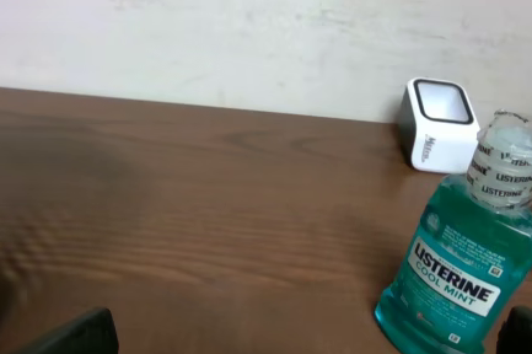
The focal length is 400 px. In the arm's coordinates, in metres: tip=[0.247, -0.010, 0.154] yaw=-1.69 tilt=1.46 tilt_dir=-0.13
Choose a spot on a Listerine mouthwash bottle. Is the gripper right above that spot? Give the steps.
Listerine mouthwash bottle: at (476, 248)
Where the gripper would land: below the image
Gap right in the image ≈ 0.104 m
Gap up in the image ≈ 0.106 m
Image right, in the arm's axes = (cos(yaw), sin(yaw)) = (cos(-1.69), sin(-1.69)) = (-0.119, -0.993)
Image up, in the arm's axes = (-sin(yaw), cos(yaw)) = (0.993, -0.119)
Move = gap right × image right + gap up × image up = 0.104 × (-0.119, -0.993) + 0.106 × (0.993, -0.119) = (0.093, -0.116) m
New position = tip + move = (0.247, -0.010) + (0.093, -0.116) = (0.340, -0.126) m
Length of the move = √(0.093² + (-0.116)²) = 0.149 m
Lined up (within 0.02 m)? 0.149 ≥ 0.02, so no
